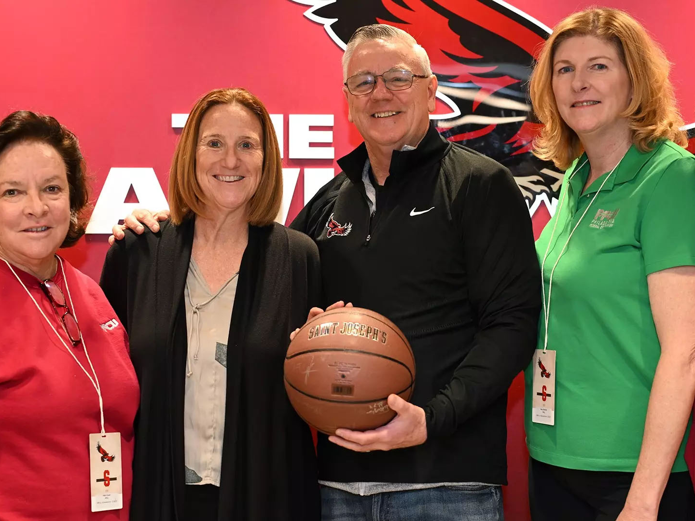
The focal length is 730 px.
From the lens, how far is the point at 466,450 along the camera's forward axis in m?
1.94

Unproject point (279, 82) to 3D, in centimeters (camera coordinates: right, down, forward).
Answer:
(-27, -71, 295)

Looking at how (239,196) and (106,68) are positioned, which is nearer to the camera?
(239,196)

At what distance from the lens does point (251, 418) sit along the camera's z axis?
6.50 ft

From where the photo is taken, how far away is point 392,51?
83.5 inches

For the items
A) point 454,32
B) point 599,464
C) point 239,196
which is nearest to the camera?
point 599,464

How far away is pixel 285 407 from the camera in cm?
203

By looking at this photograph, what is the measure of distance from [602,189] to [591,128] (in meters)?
0.17

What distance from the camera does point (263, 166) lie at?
2.23m

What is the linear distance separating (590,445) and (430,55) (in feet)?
5.71

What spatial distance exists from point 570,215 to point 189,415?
121 centimetres

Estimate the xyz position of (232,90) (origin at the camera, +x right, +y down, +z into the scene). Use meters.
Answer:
(-0.34, -0.51, 2.21)

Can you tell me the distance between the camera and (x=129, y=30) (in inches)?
116

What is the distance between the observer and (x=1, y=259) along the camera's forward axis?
76.3 inches

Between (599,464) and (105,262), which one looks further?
(105,262)

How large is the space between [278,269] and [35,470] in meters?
0.80

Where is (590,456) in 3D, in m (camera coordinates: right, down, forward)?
(0.62, 0.50, 1.83)

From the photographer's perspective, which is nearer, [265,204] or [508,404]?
[265,204]

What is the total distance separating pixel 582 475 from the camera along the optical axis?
187cm

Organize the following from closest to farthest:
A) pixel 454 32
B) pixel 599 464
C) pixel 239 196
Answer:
pixel 599 464, pixel 239 196, pixel 454 32

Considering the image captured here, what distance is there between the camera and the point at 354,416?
1690mm

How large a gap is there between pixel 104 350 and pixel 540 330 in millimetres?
1189

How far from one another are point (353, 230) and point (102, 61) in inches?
56.7
